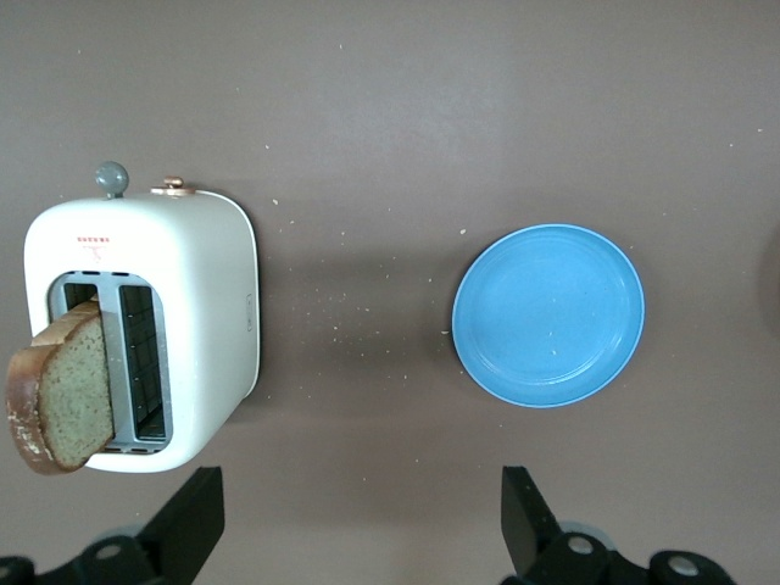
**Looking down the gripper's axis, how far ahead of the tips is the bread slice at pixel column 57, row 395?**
14.9 cm

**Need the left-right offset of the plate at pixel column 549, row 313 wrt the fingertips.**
17.6 cm right

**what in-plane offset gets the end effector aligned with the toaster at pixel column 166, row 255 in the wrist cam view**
15.6 cm left, 7.7 cm up

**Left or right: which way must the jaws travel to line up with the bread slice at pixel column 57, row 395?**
Left

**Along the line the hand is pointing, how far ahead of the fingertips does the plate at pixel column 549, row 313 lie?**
34.4 cm

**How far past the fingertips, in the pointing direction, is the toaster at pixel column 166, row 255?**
18.6 cm

